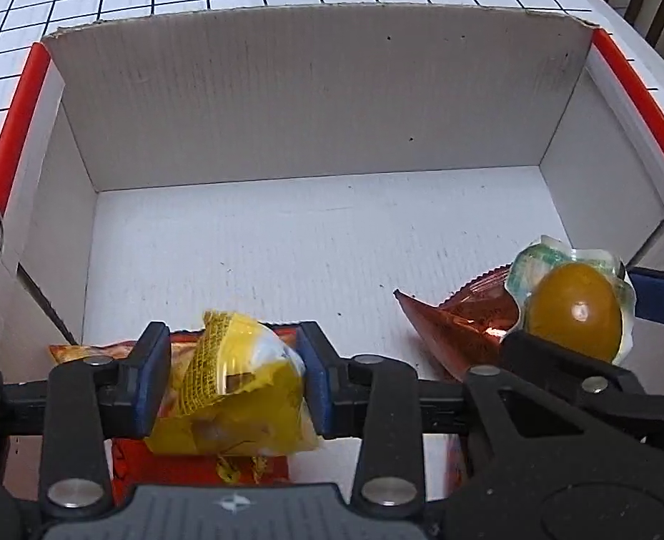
For this image, is the camera closer to the crumpled yellow snack packet near [231, 403] or not, when compared with the white cardboard box near [310, 87]? yes
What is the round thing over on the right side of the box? It's a glossy brown, egg-like item in a clear wrapper with some green printing.
Depth estimate for the point at [426, 251], please. Report lengths in millimetres. around 287 millimetres
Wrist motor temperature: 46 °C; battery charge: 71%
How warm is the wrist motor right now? 46 °C
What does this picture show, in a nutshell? It shows a dark gripper over an open white box holding a few colorful packaged food-like items.
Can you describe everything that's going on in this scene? A black robotic gripper is reaching into an open white cardboard box with red edges, with a crumpled yellow packet between its fingers. Red and orange packaging lies beneath the packet, and on the right there is a shiny reddish wrapper beside a brown, egg-like item in clear wrapping. The box sits on a white surface with a dark grid pattern.
